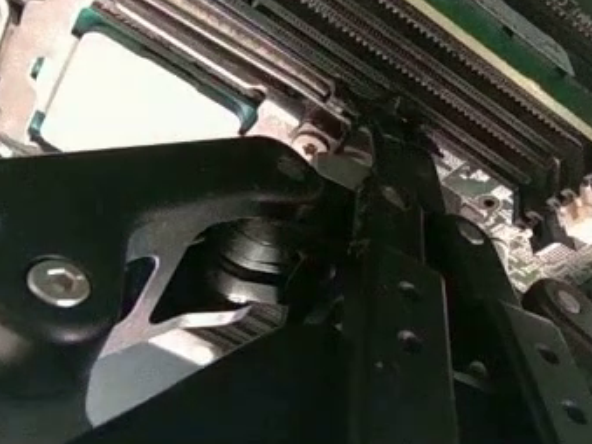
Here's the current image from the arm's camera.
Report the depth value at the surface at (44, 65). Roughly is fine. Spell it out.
Six inches

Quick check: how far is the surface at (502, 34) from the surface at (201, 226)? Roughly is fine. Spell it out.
Two inches

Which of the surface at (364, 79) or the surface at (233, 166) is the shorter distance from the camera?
The surface at (233, 166)

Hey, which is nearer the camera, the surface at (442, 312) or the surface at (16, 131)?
The surface at (442, 312)

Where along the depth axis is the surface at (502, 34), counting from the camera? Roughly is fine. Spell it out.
Four inches

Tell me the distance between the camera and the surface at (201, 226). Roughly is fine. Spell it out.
Four inches

